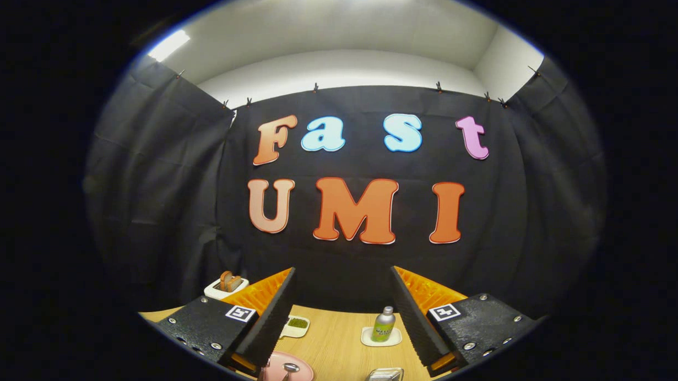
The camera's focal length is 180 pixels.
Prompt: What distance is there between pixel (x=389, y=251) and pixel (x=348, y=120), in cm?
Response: ~71.1 centimeters

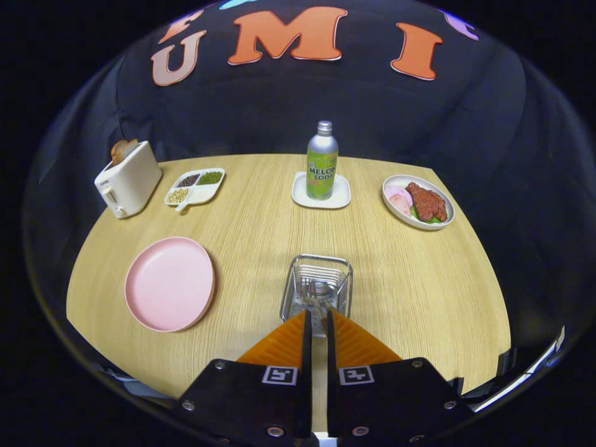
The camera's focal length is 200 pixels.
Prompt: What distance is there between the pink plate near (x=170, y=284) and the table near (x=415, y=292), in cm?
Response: ~42.8 centimeters

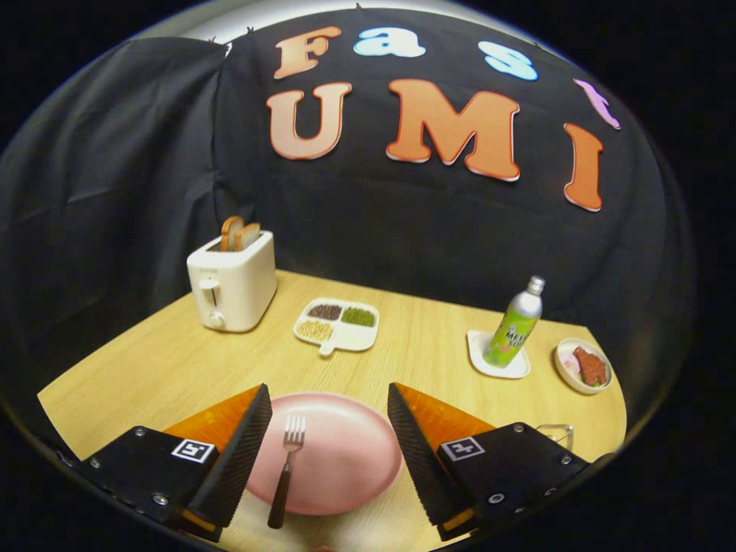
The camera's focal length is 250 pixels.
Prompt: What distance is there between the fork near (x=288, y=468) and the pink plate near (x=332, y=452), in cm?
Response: ~5.7 centimeters

